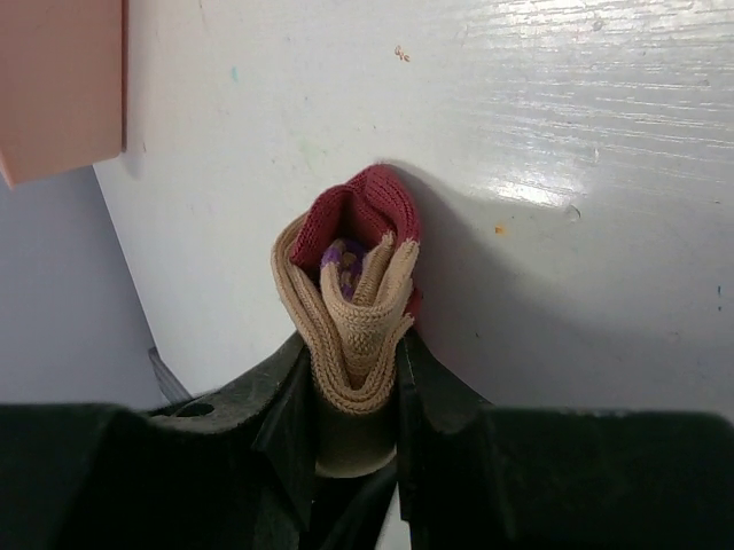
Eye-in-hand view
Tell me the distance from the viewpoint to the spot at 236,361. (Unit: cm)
35.2cm
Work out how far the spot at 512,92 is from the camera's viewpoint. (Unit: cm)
10.6cm
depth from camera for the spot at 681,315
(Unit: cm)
9.5cm
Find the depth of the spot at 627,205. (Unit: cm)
9.5cm
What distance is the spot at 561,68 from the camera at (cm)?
9.5cm
